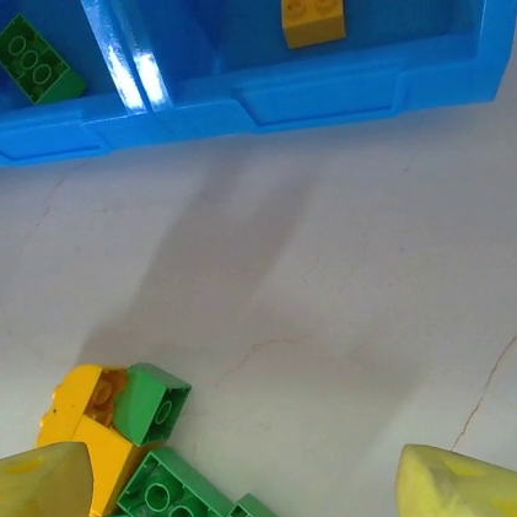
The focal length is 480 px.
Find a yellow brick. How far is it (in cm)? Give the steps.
Pixel: (310, 21)
Edges: (282, 25), (344, 19)
Size in pixels = sqrt((344 - 282)^2 + (25 - 19)^2) = 62 px
True size: about 3.2 cm
Distance from the camera = focal length * true size / size in pixels = 480 * 3.2 / 62 = 24.8 cm
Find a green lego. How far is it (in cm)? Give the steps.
Pixel: (21, 49)
Edges: (17, 85), (53, 50)
Size in pixels = sqrt((53 - 17)^2 + (85 - 50)^2) = 50 px
True size: about 3.1 cm
Distance from the camera = focal length * true size / size in pixels = 480 * 3.1 / 50 = 29.8 cm
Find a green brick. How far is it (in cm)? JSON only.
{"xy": [168, 497], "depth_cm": 23.0}
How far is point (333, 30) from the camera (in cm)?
25.3
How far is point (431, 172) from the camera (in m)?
0.24
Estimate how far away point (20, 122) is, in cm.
25.2
